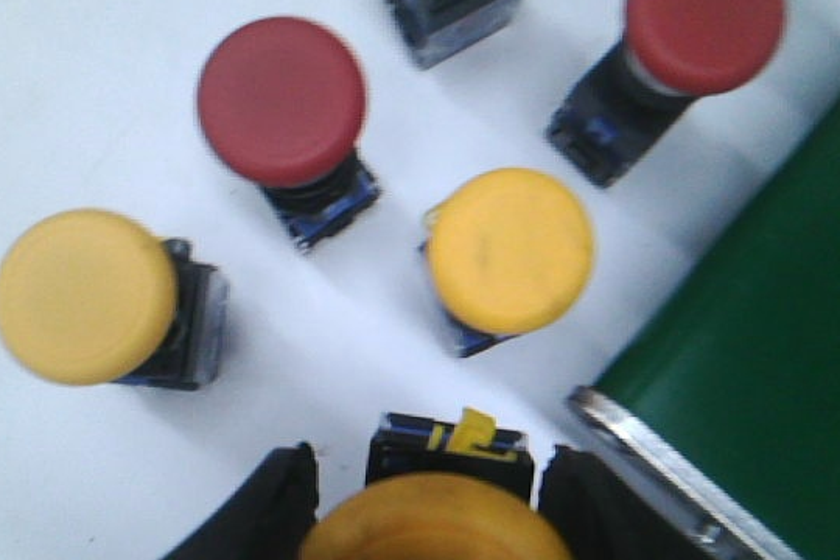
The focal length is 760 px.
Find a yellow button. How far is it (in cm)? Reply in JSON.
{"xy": [84, 287], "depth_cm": 16.5}
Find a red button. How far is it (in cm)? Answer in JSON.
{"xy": [282, 100], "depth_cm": 17.1}
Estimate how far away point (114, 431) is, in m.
0.24
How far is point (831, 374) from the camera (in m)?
0.18
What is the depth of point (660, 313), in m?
0.18
